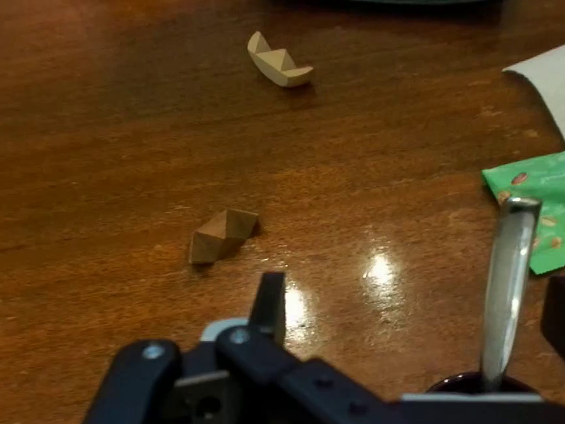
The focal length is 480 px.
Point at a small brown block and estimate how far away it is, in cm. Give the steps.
Pixel: (224, 236)
Edges: (189, 259), (251, 212)
Size in pixels = sqrt((251 - 189)^2 + (259 - 212)^2) = 78 px
Physical size ≈ 5.9 cm
Depth = focal length * physical size / size in pixels = 480 * 5.9 / 78 = 36.3 cm
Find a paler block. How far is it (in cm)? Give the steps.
Pixel: (279, 63)
Edges: (247, 44), (305, 84)
Size in pixels = sqrt((305 - 247)^2 + (84 - 44)^2) = 70 px
Physical size ≈ 6.8 cm
Depth = focal length * physical size / size in pixels = 480 * 6.8 / 70 = 46.6 cm
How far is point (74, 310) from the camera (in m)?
0.372
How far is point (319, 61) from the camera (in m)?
0.466
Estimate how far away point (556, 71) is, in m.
0.423
